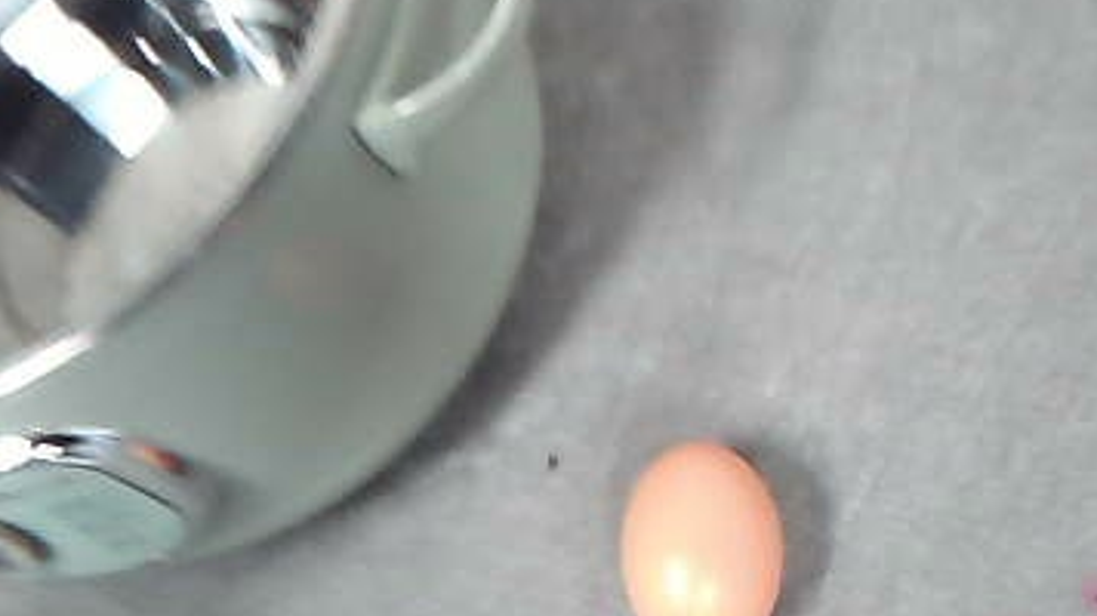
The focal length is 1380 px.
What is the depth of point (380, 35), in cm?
33.3
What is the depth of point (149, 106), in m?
0.474
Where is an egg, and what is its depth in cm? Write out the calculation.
Pixel: (707, 549)
Edges: (620, 551), (784, 551)
Size in pixels = 784 - 620 = 164 px
Physical size ≈ 4.3 cm
Depth = focal length × physical size / size in pixels = 1380 × 4.3 / 164 = 36.2 cm
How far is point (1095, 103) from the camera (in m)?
0.399
